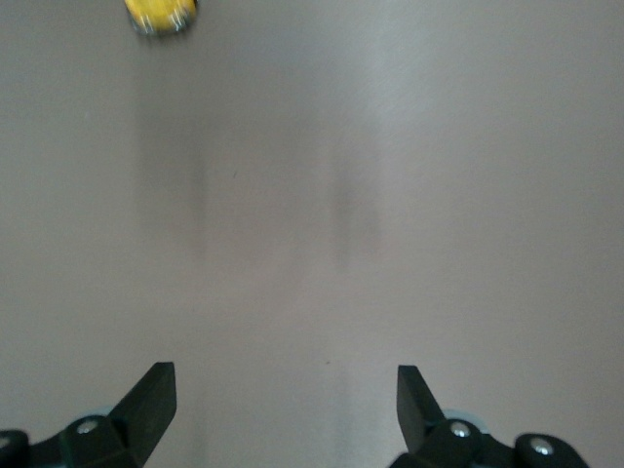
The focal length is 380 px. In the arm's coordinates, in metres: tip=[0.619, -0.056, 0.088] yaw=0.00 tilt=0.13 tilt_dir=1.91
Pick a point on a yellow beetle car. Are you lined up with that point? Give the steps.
Yellow beetle car: at (152, 17)
Spot straight below the gripper: (302, 326)
Offset right in the image ~ -0.099 m
Offset up in the image ~ 0.211 m
Image right, in the arm's axes = (cos(yaw), sin(yaw)) = (cos(0.00), sin(0.00)) = (1.000, 0.000)
Image up, in the arm's axes = (-sin(yaw), cos(yaw)) = (0.000, 1.000)
Move = offset right * image right + offset up * image up = -0.099 * (1.000, 0.000) + 0.211 * (0.000, 1.000) = (-0.099, 0.211) m
New position = tip + move = (0.619, -0.056) + (-0.099, 0.211) = (0.520, 0.155) m
Length of the move = sqrt((-0.099)**2 + 0.211**2) = 0.233 m
Lined up (within 0.02 m)? 0.233 >= 0.02, so no
